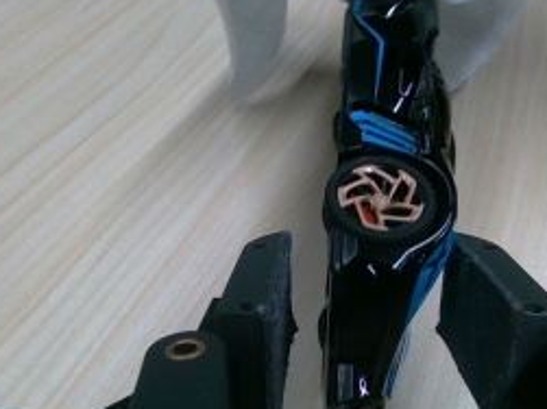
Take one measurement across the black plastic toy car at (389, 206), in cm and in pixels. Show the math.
True size ~ 2.2 cm
Edge pixels: (323, 204), (454, 209)
Apparent size = sqrt((454 - 323)**2 + (209 - 204)**2) = 131 px
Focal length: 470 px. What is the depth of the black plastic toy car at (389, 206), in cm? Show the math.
Depth = focal length * true size / apparent size = 470 * 2.2 / 131 = 7.9 cm
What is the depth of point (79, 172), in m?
0.183
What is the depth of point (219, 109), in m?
0.206
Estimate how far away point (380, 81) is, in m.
0.105
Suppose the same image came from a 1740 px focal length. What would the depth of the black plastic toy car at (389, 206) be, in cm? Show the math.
Depth = focal length * true size / apparent size = 1740 * 2.2 / 131 = 29.2 cm
